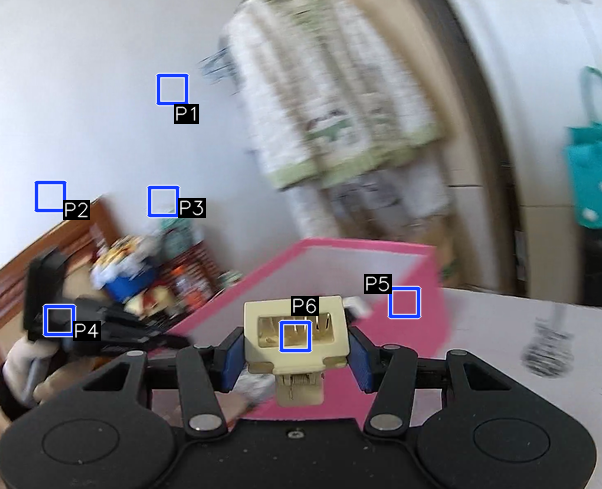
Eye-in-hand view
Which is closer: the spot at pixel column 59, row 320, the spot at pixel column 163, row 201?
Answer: The spot at pixel column 59, row 320
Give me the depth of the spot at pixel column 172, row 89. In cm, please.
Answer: Around 113.6 centimeters
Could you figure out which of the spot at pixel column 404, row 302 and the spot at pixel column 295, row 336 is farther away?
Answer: The spot at pixel column 404, row 302
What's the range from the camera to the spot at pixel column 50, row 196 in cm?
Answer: Around 94.0 centimeters
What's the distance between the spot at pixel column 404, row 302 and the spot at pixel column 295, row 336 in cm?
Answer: Around 13.1 centimeters
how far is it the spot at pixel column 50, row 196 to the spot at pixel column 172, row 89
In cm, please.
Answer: Around 69.6 centimeters
